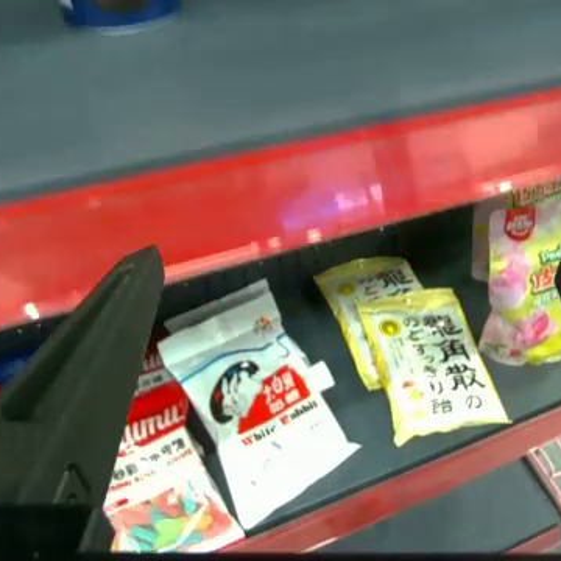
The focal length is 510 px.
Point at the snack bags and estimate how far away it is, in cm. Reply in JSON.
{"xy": [429, 359], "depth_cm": 59.1}
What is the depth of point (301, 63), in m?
0.244
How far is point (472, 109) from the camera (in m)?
0.216
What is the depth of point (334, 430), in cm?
53.8
